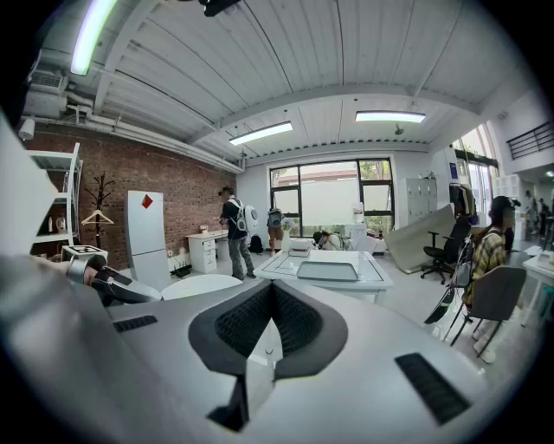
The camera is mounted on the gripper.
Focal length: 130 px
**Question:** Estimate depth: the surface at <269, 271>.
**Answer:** It's roughly 0.78 m from the lens.

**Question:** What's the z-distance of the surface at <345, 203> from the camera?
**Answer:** The surface at <345, 203> sits about 3.30 m away.

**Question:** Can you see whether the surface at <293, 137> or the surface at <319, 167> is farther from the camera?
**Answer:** That's the surface at <319, 167>.

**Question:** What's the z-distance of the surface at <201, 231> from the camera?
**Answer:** Depth: 2.95 m.

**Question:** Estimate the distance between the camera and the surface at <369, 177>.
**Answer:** Looks like 3.01 m.

